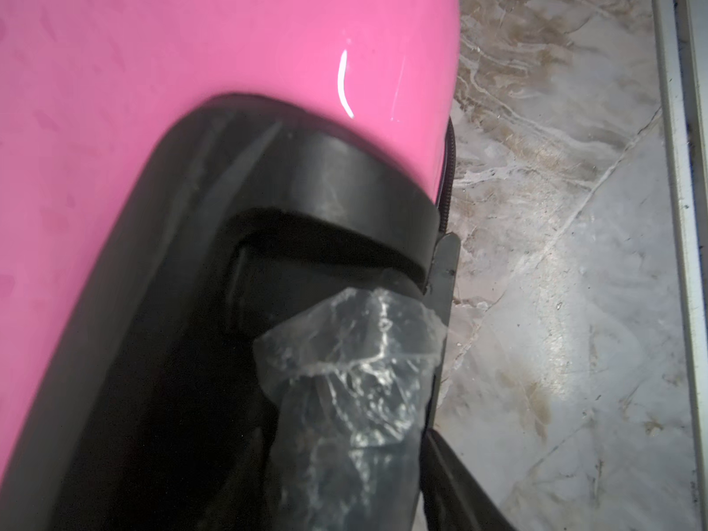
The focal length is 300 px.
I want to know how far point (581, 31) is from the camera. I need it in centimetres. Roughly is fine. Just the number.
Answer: 26
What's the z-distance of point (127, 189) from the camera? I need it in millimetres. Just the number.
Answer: 68
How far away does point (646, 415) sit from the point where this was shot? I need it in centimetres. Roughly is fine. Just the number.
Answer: 22
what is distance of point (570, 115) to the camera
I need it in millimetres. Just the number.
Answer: 255
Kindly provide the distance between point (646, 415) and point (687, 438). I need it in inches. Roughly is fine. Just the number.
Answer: 1
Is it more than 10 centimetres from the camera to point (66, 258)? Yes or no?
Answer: No.
